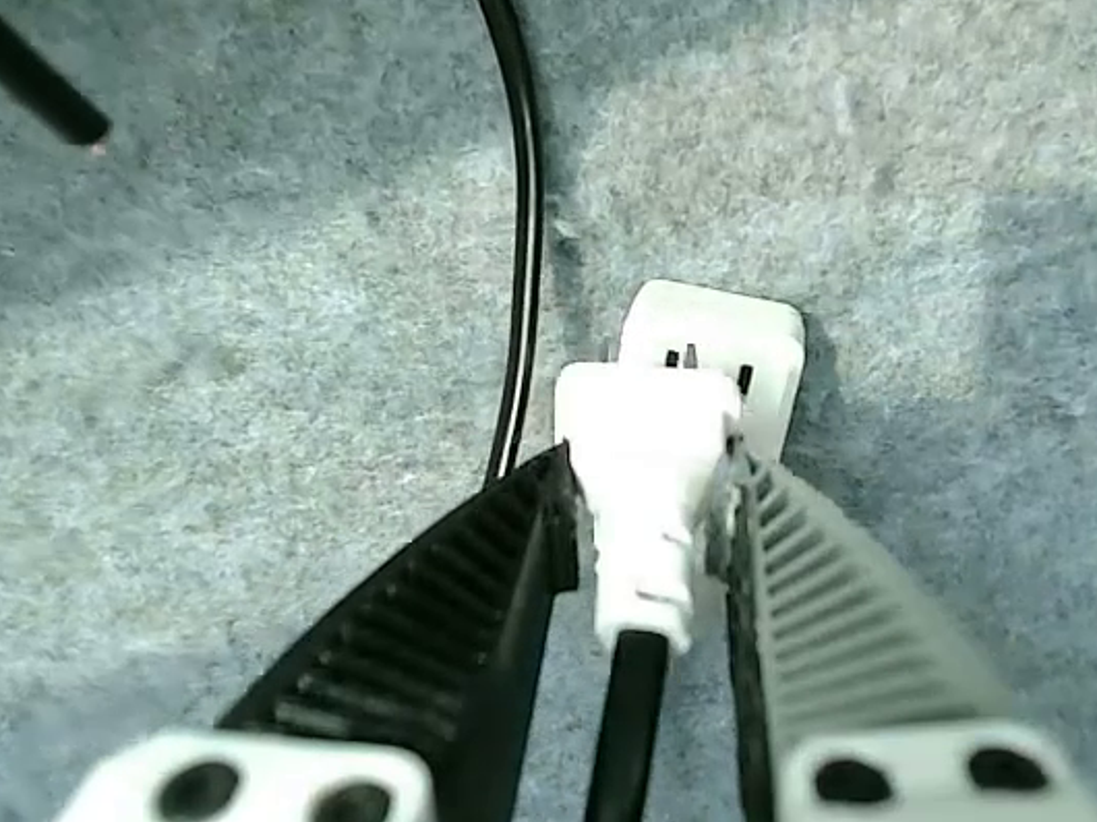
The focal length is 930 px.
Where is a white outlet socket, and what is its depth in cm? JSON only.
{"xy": [719, 336], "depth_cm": 15.7}
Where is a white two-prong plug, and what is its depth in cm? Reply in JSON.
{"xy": [636, 489], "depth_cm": 12.5}
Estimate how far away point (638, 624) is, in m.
0.113
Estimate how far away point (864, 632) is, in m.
0.092
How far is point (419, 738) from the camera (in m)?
0.081
